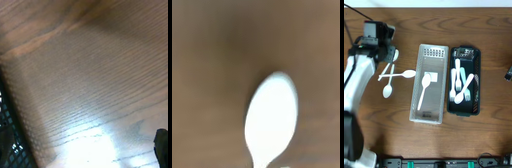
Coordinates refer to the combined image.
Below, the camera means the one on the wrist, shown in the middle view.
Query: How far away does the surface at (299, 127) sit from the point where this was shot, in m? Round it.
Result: Estimated at 0.24 metres.
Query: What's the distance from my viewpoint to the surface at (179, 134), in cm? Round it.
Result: The camera is 25 centimetres from the surface at (179, 134).
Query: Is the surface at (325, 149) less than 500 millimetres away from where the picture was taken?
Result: Yes.
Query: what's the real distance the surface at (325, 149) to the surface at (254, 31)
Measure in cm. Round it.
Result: About 11 centimetres, straight-line.
